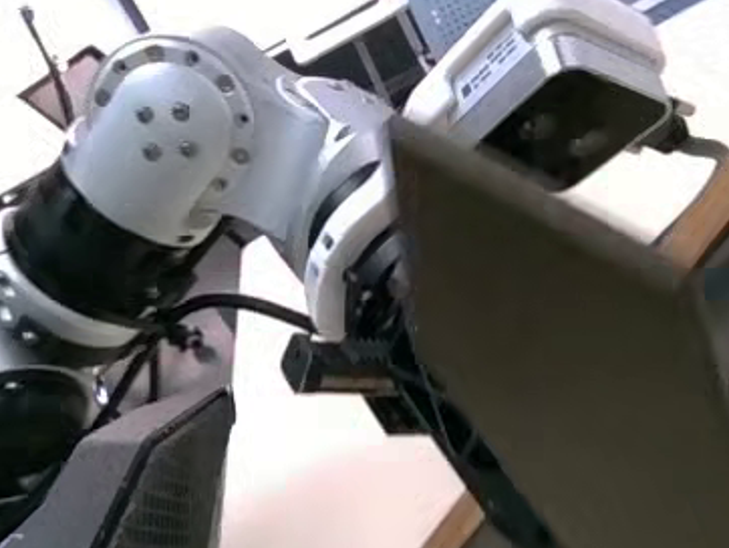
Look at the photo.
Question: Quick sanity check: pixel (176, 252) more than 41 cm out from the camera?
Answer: nope

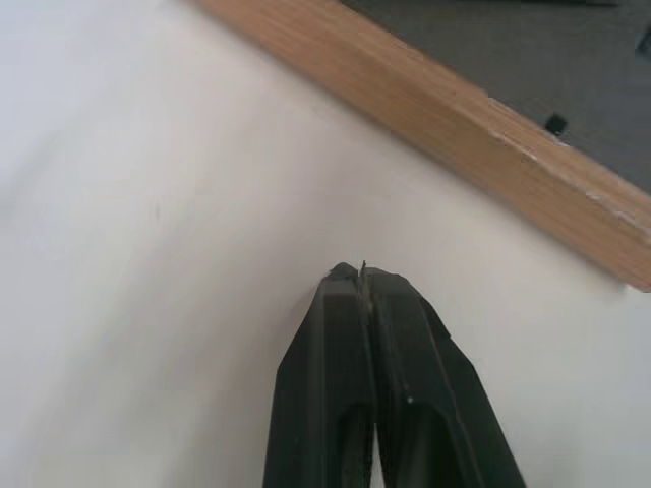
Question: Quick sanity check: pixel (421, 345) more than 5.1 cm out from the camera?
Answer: yep

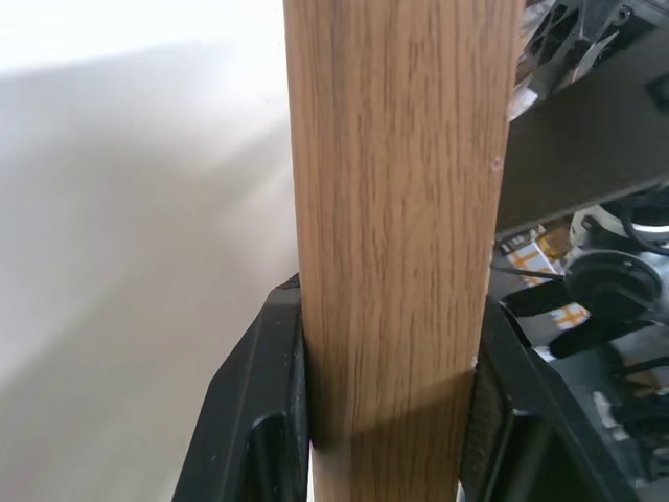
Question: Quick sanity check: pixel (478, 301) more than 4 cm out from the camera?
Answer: yep

